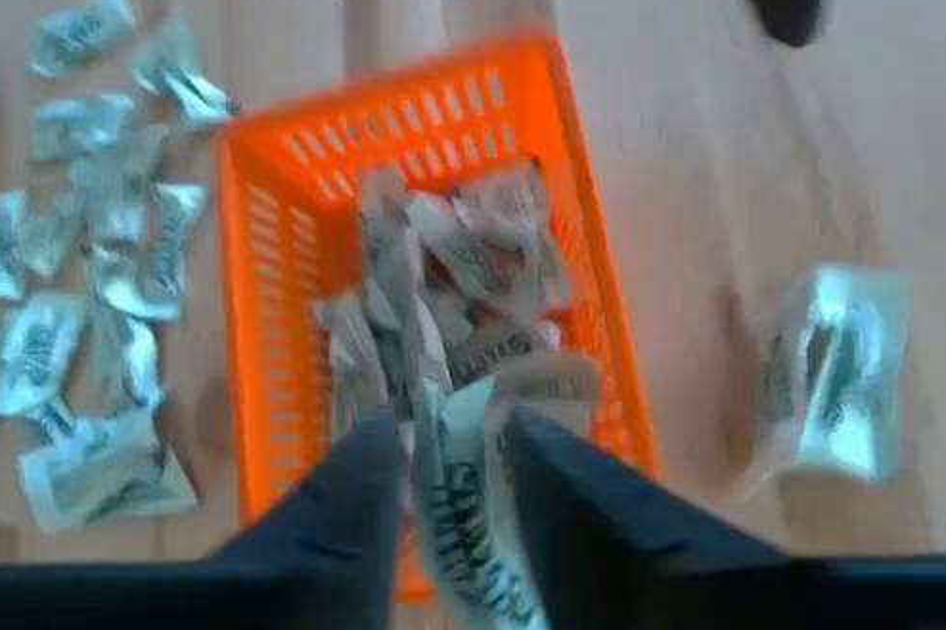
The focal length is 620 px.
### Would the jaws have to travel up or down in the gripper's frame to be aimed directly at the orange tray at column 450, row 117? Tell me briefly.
Shift up.

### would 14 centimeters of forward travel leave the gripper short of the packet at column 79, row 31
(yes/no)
Yes

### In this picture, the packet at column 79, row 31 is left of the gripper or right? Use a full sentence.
With the gripper as reference, the packet at column 79, row 31 sits to the left.

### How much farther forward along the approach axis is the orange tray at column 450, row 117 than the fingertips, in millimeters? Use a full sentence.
The fingertips would draw even with the orange tray at column 450, row 117 after a forward move of 124 millimeters.

